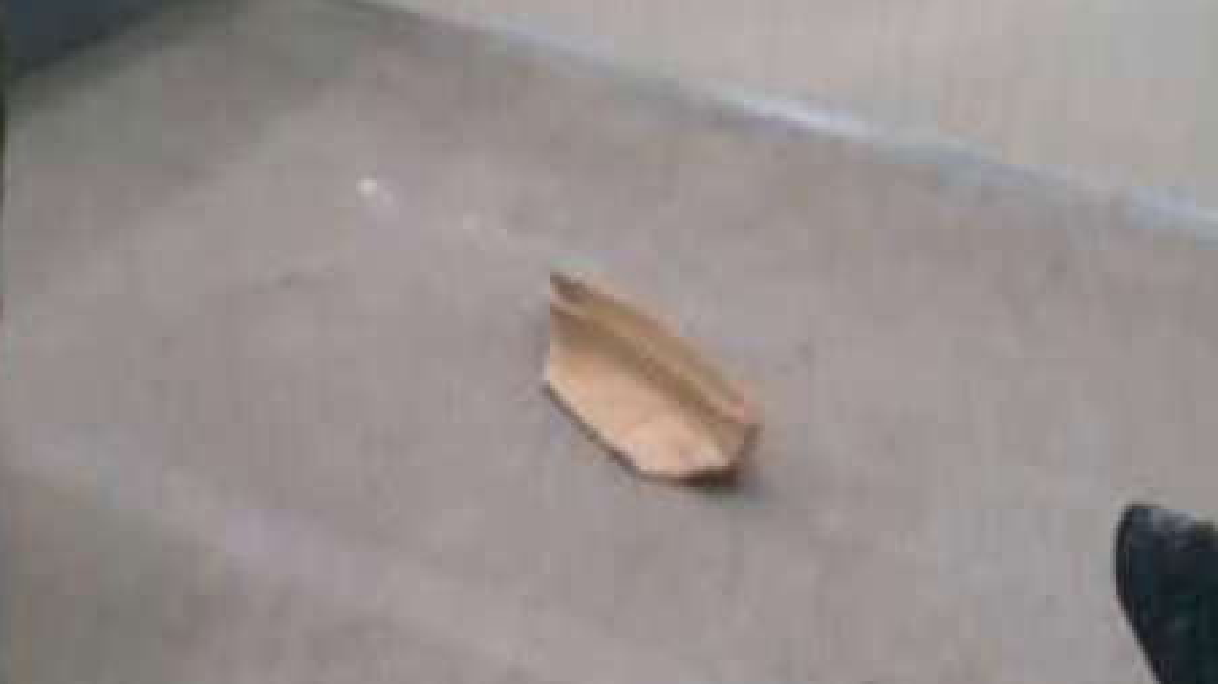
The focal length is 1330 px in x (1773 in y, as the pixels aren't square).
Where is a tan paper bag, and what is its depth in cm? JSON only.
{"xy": [645, 381], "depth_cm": 90.0}
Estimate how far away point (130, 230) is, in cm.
104.3
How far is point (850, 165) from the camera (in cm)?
128.5
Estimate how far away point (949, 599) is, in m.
0.734
